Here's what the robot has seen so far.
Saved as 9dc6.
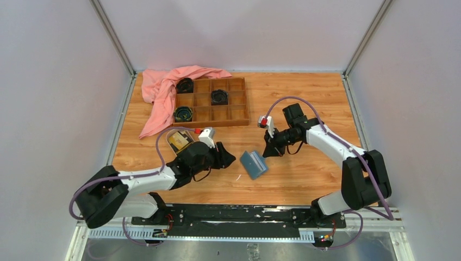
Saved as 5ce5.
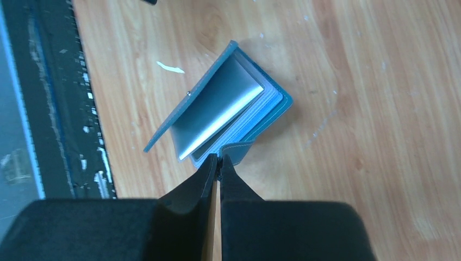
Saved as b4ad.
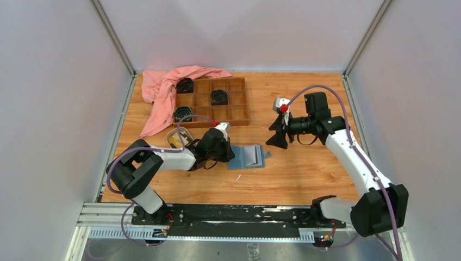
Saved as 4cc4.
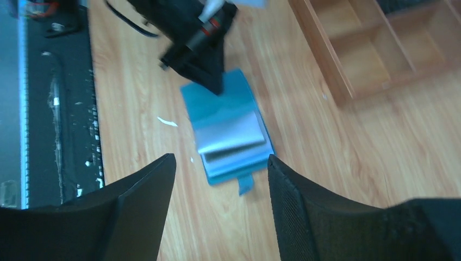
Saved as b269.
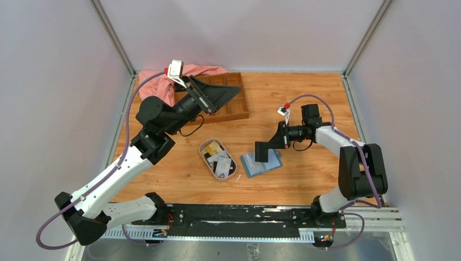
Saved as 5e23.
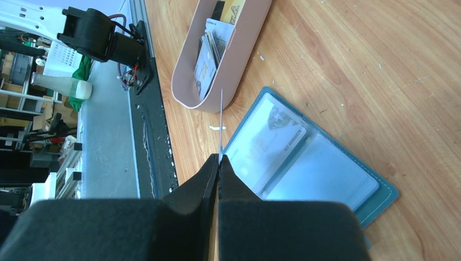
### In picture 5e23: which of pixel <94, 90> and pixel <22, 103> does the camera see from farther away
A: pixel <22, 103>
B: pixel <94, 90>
A

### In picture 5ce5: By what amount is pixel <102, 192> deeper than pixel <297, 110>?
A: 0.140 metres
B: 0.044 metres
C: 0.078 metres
C

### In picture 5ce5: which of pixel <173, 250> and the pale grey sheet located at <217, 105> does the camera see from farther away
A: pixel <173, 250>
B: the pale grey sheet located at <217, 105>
B

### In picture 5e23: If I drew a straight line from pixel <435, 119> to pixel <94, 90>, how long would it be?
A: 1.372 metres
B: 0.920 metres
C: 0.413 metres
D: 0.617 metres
B

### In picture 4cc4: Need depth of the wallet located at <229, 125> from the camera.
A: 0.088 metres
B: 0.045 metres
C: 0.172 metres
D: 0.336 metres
D

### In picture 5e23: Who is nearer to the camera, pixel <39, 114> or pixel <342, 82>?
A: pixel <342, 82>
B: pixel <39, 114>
A

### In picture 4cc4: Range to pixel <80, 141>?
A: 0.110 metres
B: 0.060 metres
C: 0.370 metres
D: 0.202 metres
C

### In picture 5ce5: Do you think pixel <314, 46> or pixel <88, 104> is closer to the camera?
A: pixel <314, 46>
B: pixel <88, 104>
A

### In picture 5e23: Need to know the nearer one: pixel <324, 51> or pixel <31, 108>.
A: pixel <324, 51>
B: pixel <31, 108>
A

